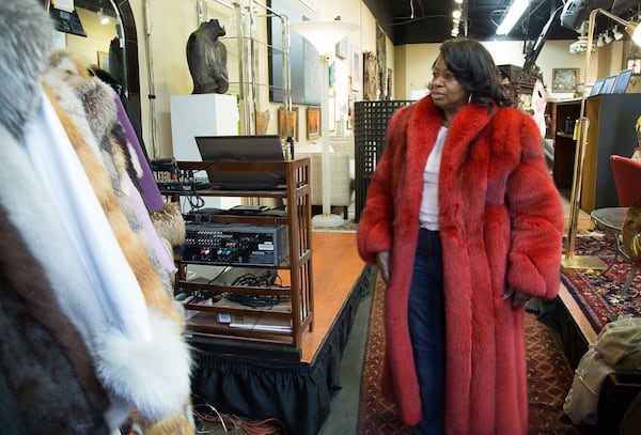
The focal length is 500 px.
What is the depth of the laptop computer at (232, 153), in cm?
202.9
